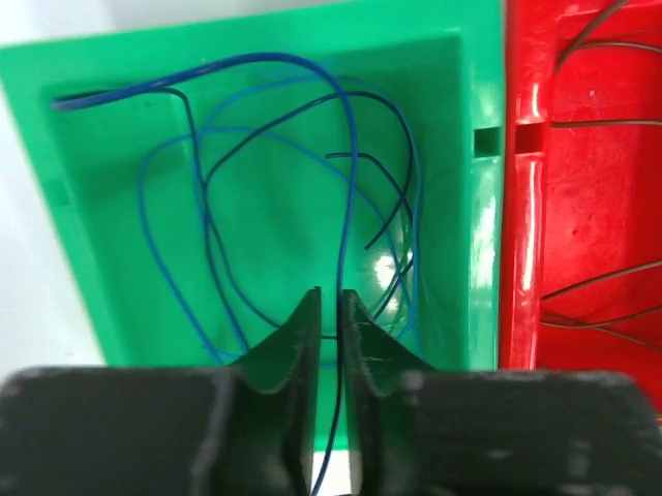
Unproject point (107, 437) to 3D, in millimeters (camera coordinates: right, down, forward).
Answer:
(-18, 15, 31)

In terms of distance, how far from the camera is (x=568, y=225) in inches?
7.14

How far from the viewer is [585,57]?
0.516 ft

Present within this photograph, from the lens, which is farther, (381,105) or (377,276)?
(377,276)

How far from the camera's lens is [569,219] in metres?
0.180

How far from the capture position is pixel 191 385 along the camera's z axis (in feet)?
0.112

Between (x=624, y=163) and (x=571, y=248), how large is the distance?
0.136ft

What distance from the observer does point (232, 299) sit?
0.642 ft

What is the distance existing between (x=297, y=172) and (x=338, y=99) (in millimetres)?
35

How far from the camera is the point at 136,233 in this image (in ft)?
0.407

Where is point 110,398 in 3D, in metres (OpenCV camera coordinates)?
(-0.019, 0.012, 0.033)

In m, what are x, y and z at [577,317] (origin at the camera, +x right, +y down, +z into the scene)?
(0.119, 0.033, 0.196)

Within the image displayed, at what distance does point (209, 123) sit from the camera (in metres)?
0.168

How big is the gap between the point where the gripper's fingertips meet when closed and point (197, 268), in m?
0.060

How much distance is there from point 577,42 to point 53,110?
17.2 centimetres

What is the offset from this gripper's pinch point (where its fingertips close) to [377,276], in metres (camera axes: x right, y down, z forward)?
(0.022, -0.006, 0.041)

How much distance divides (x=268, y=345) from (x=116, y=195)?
2.54 inches

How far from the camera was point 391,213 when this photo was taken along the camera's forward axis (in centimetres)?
17.9

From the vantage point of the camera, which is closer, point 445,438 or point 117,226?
point 445,438

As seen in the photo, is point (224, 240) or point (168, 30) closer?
point (168, 30)

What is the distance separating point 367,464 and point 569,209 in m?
0.159

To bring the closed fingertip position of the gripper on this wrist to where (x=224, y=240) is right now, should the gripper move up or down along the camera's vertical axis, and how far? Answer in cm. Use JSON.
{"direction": "up", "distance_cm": 2.3}

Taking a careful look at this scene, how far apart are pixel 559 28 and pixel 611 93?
9.4 cm

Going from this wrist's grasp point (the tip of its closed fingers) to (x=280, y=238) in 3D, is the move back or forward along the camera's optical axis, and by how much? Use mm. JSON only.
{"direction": "forward", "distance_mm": 37}

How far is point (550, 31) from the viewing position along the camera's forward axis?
3.56 inches

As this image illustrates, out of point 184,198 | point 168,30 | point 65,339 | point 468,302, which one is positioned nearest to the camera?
point 168,30

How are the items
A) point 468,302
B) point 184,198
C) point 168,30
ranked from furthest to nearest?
point 184,198 → point 468,302 → point 168,30
